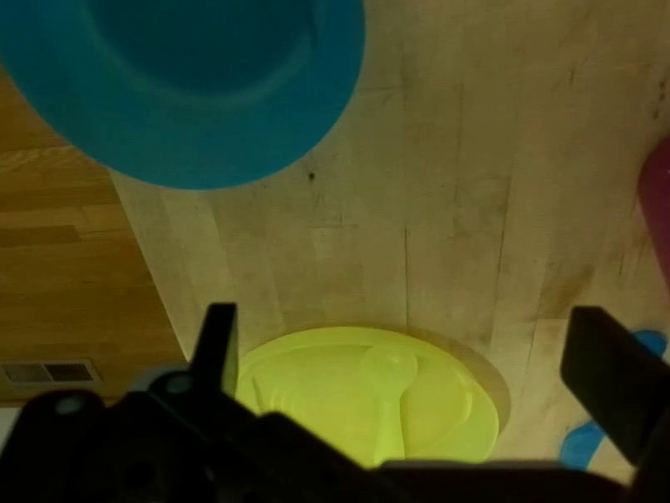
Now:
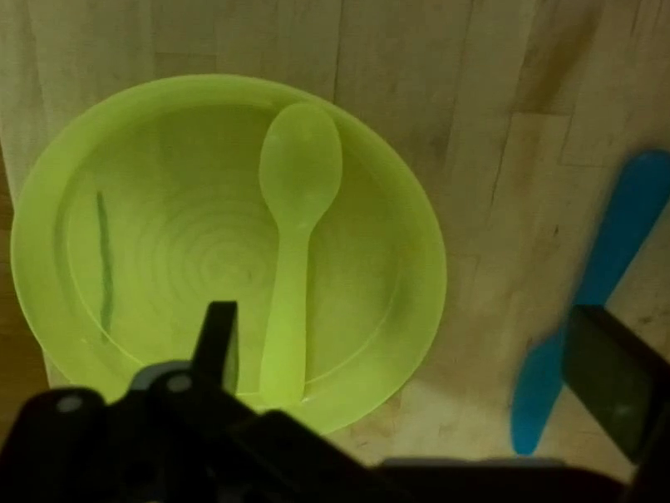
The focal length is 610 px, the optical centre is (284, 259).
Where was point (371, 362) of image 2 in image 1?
[453, 448]
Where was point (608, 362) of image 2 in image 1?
on the gripper
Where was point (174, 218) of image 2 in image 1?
[306, 386]
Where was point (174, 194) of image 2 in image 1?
[305, 375]
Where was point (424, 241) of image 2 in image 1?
[482, 396]
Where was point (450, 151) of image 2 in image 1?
[496, 340]
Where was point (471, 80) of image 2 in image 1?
[507, 306]
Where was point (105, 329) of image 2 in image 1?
hidden
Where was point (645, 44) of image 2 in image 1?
[633, 280]
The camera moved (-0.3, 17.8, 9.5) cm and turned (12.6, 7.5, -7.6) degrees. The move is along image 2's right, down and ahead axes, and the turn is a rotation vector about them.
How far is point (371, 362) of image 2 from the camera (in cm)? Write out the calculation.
Same point in image 1: (453, 448)
Lens distortion: small
Corrected for the turn = (453, 448) rotated by (-12.6, -7.5, 7.6) degrees = (345, 619)
Disparity in y = 619 - 362 = 257 px
Pixels from centre = 619 - 259 = 360 px
Depth = (focal length · move down - pixels from centre · move ahead) / disparity = (610 · 17.8 - 360 · 9.5) / 257 = (10858 - 3420) / 257 = 7438 / 257 = 28.9 cm
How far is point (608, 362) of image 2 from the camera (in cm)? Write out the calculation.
Same point in image 1: it moves with the camera, so can't triangulate
Depth ≈ 14.0 cm
